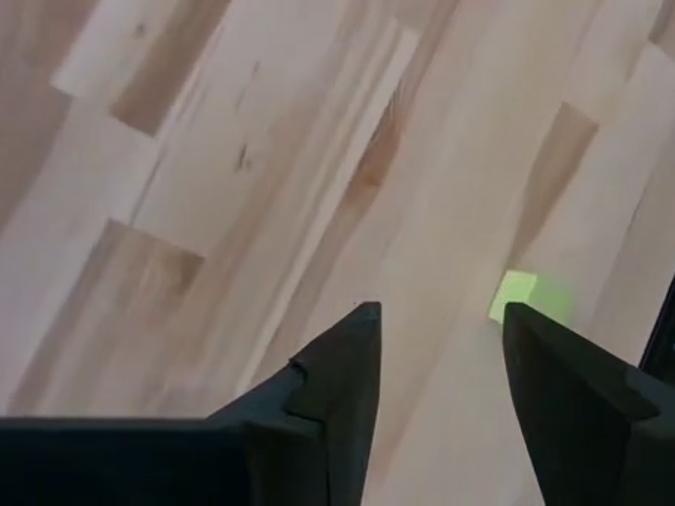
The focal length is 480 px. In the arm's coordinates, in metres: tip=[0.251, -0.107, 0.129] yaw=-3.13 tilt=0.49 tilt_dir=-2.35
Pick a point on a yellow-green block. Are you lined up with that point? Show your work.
Yellow-green block: at (527, 288)
Spot straight below the gripper: (328, 279)
Gap right in the picture ≈ 0.106 m
Gap up in the picture ≈ -0.007 m
Picture right, in the arm's axes = (cos(yaw), sin(yaw)) = (cos(-3.13), sin(-3.13)) = (-1.000, -0.012)
Picture up, in the arm's axes = (-sin(yaw), cos(yaw)) = (0.012, -1.000)
Move = gap right * picture right + gap up * picture up = 0.106 * (-1.000, -0.012) + (-0.007) * (0.012, -1.000) = (-0.106, 0.006) m
Goal = tip + move = (0.251, -0.107) + (-0.106, 0.006) = (0.145, -0.101) m
Distance to move = sqrt((-0.106)^2 + 0.006^2) = 0.106 m
Lined up (within 0.02 m)? 0.106 >= 0.02, so no
